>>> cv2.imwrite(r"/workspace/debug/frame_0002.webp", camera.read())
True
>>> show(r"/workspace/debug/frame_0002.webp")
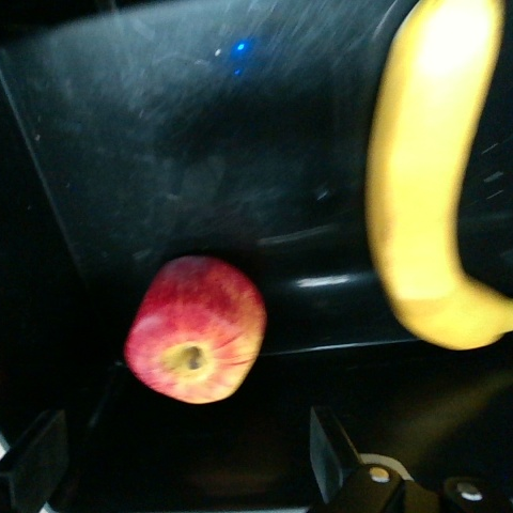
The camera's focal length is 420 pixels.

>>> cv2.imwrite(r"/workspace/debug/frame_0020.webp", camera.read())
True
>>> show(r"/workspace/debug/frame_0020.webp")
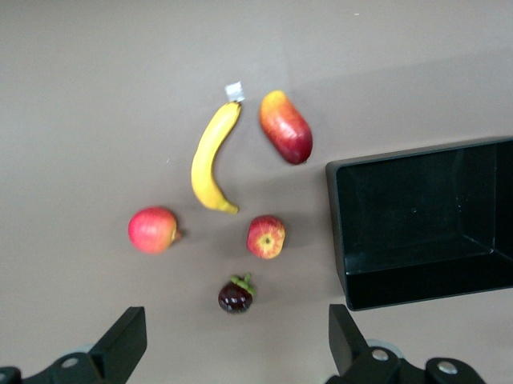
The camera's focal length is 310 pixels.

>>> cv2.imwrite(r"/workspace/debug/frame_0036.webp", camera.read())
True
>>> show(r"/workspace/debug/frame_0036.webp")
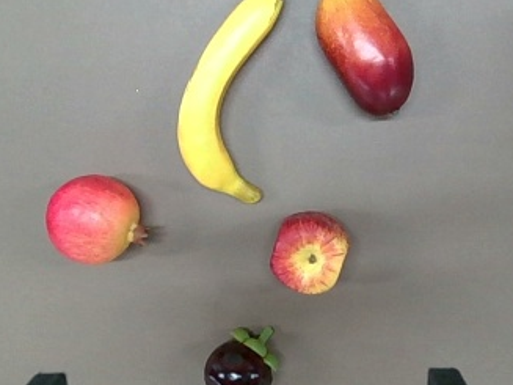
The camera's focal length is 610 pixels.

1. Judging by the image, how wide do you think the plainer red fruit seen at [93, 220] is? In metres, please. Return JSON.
{"value_m": 0.080}
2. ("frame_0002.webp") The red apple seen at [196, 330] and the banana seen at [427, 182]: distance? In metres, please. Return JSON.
{"value_m": 0.119}
